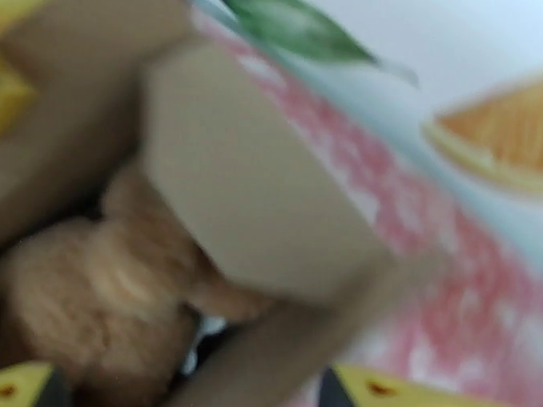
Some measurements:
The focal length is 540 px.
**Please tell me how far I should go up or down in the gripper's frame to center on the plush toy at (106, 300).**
The up/down offset of the plush toy at (106, 300) from the tool axis, in the gripper's frame, is 8.4 centimetres down.

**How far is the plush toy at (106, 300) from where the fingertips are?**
The fingertips are 14.4 centimetres from the plush toy at (106, 300).

